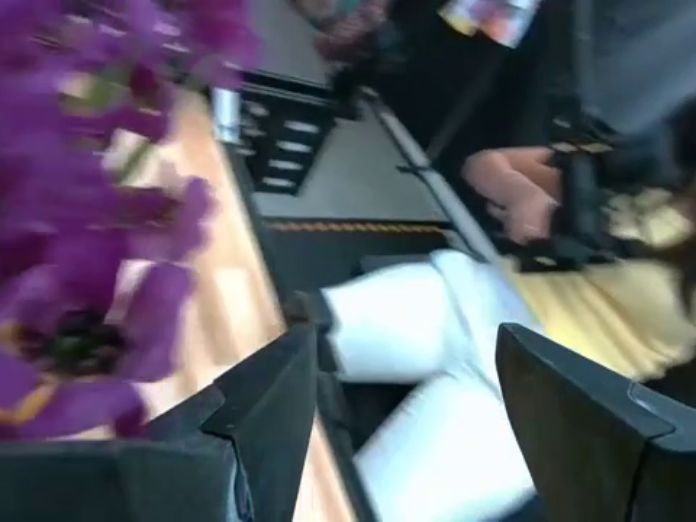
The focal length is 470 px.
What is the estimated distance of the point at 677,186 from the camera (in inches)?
22.28

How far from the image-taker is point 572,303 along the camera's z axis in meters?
0.699

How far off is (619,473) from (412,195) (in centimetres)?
218.5

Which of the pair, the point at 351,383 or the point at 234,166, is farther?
the point at 351,383

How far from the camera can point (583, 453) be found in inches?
2.74

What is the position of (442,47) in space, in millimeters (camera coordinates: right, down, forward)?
(479, -1077, 2349)

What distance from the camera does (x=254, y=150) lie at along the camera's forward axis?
78.3cm

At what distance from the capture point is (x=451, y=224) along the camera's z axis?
2.188m

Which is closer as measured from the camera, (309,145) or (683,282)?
(683,282)

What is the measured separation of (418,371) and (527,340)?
0.662 metres

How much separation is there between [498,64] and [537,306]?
1.727 m

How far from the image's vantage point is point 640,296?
639 mm

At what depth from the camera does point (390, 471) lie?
2.002ft

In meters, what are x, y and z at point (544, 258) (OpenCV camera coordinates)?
(0.238, -0.003, 0.559)

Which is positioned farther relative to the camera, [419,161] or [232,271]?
[419,161]

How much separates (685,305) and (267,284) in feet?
1.791

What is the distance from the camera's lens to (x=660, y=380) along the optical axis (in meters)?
0.732

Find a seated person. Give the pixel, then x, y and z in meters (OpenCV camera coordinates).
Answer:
[621, 261], at (0.354, 0.001, 0.593)
